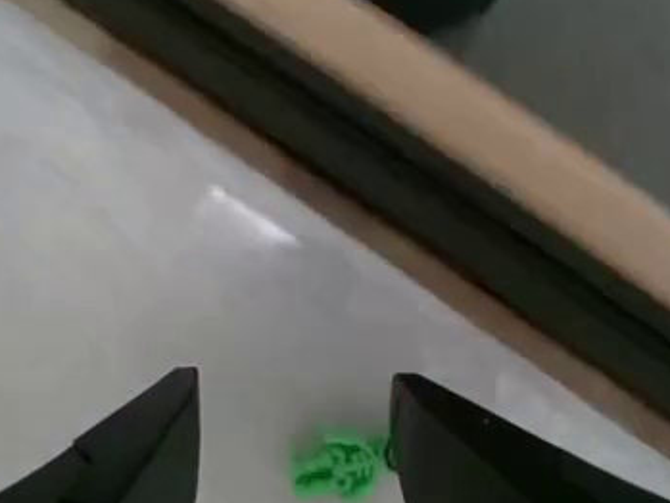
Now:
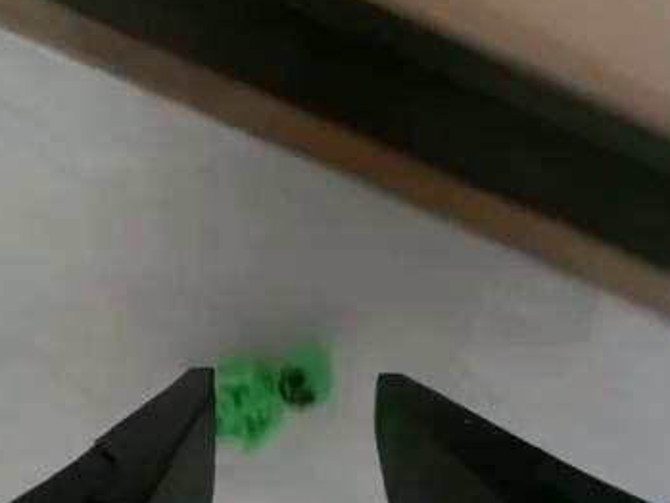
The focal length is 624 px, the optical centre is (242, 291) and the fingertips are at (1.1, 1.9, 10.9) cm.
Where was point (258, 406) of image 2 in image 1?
[363, 465]
